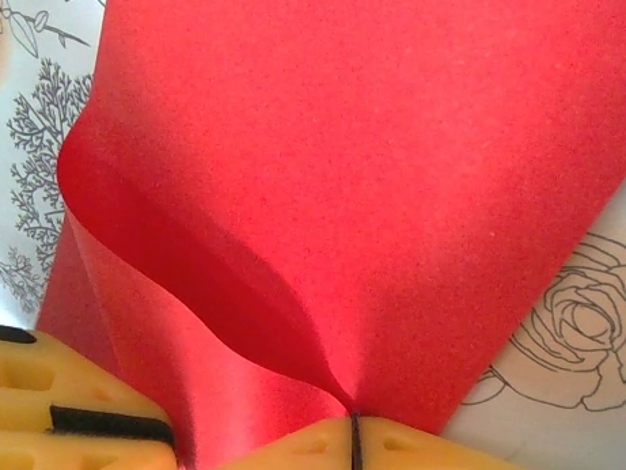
Question: distance from camera to pixel (197, 227), in metres? Leave out the unit.
Answer: 0.100

Question: Give the depth of pixel (50, 398) relative to the camera. In metres, please. Leave out the unit.
Answer: 0.099

Question: Where along the depth axis is pixel (450, 179), counting from the camera, in metres? Leave out the unit.
Answer: 0.071

